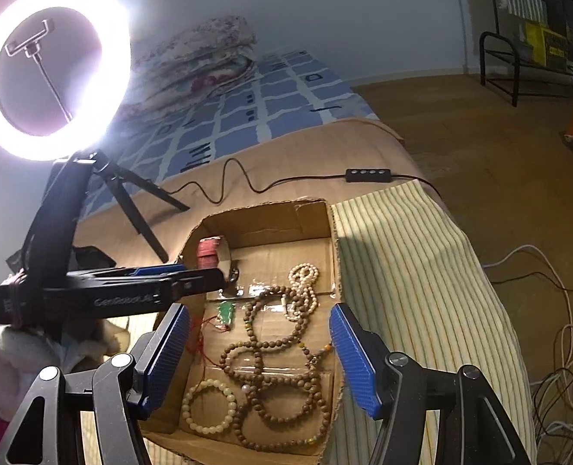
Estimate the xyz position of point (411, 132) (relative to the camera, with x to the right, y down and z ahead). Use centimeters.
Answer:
(53.7, -42.0, 99.0)

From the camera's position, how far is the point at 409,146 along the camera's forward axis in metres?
0.94

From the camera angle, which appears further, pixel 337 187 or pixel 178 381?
pixel 337 187

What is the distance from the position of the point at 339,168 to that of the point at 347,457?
0.39 metres

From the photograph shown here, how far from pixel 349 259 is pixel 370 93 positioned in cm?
139.1

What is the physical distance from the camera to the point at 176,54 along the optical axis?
0.79 metres

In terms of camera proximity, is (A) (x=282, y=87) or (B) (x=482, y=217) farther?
(A) (x=282, y=87)

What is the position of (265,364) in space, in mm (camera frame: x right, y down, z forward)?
(-18, 128, 236)

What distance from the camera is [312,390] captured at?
20.0 centimetres

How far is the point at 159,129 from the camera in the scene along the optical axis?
907 mm

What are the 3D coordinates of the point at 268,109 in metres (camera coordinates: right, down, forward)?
(-0.045, -0.350, 0.697)

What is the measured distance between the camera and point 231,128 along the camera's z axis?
0.67 meters

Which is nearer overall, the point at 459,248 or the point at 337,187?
the point at 459,248

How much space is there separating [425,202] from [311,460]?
312mm

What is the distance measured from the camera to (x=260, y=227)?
319mm

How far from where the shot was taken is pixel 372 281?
0.27 meters

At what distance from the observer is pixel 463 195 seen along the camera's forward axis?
712 mm

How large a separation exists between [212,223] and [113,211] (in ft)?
1.35

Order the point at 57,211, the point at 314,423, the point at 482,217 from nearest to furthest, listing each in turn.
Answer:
the point at 57,211
the point at 314,423
the point at 482,217

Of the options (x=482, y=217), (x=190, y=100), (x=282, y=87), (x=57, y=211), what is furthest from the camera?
(x=190, y=100)

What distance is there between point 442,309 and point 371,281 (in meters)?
0.08

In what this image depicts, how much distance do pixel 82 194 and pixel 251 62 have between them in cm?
100.5

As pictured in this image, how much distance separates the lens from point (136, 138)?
949mm
